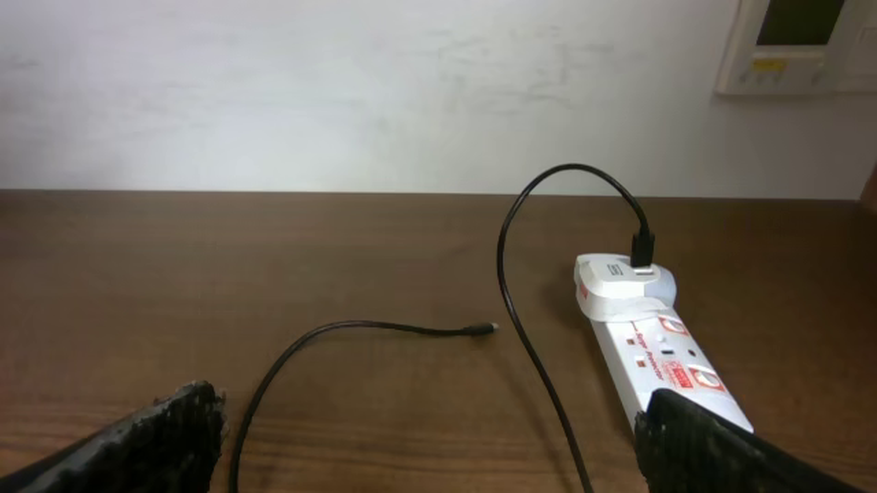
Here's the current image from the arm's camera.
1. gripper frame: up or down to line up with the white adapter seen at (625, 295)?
down
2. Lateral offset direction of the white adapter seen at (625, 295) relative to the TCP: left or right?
right
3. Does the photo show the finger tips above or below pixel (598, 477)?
above
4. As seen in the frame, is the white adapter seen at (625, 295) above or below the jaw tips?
above
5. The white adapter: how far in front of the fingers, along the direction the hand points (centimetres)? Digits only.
21.6
